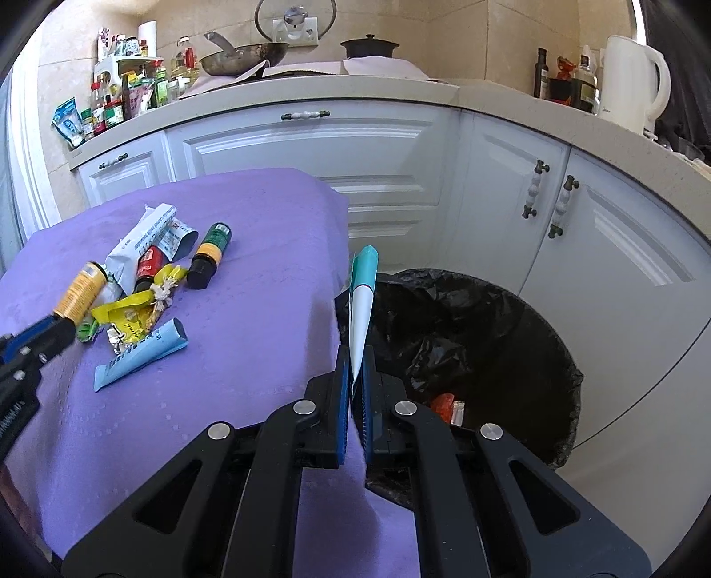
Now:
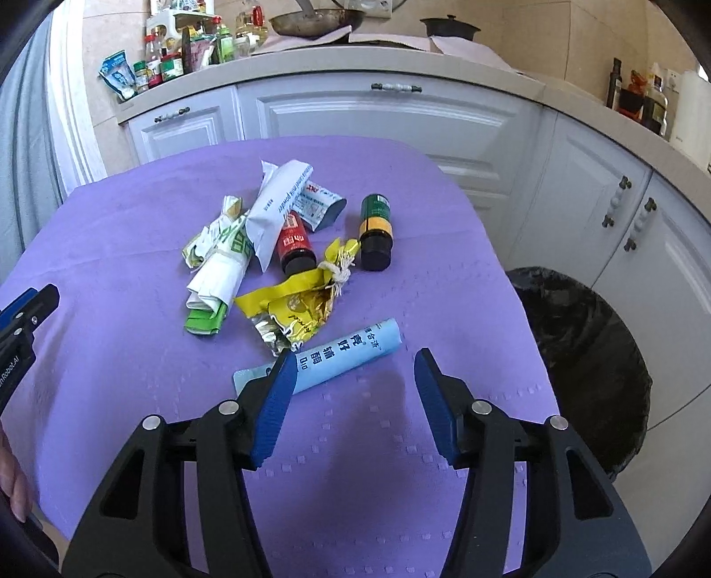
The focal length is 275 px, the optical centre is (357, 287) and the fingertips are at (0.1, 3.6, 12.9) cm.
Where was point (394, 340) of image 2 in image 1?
[173, 338]
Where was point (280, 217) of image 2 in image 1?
[135, 253]
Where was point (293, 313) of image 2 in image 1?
[128, 322]
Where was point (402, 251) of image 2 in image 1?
[229, 268]
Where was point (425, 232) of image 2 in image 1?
[258, 248]
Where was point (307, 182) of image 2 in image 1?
[171, 220]
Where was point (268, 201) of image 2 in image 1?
[126, 241]
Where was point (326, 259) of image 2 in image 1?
[155, 282]
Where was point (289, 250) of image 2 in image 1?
[138, 277]
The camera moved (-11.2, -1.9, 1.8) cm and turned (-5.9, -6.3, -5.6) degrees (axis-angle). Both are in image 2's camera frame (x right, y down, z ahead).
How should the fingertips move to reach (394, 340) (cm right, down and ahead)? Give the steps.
Match in image 1: (173, 338)
Lens distortion: too large to triangulate
Depth by eye: about 12.9 cm
Right of the camera = (x - centre x) * depth / focal length = (394 - 357) * 12.9 / 275 = 1.7 cm
Down from the camera = (y - centre y) * depth / focal length = (340 - 287) * 12.9 / 275 = 2.5 cm
Offset = (right, down, depth) - fingertips = (1.7, 2.5, 12.9) - (0.1, 3.6, 12.9) = (1.6, -1.1, 0.0) cm
Is that point where the fingertips would close? maybe
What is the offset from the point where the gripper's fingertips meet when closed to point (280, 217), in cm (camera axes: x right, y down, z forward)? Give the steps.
Match in image 1: (135, 253)
Lens distortion: too large to triangulate
Depth by eye: about 17.2 cm
Right of the camera: about -5.1 cm
Down from the camera: about -4.6 cm
Offset = (right, down, depth) - fingertips = (-5.1, -4.6, 17.2) - (0.1, 3.6, 12.9) = (-5.2, -8.2, 4.3) cm
Is that point where the fingertips would close? no
